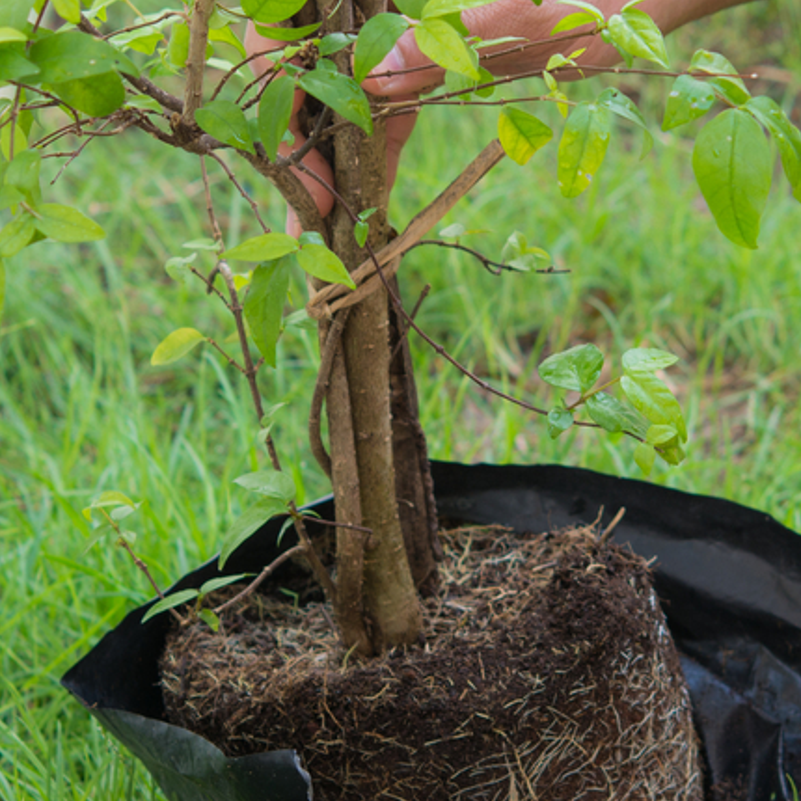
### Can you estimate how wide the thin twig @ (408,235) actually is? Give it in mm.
6 mm.

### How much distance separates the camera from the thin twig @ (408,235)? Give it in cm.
65.1 cm.

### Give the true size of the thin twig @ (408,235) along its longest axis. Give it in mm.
73 mm.

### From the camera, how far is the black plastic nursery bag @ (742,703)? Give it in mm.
795 mm.

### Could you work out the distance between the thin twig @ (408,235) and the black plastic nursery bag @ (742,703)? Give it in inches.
9.6 in.

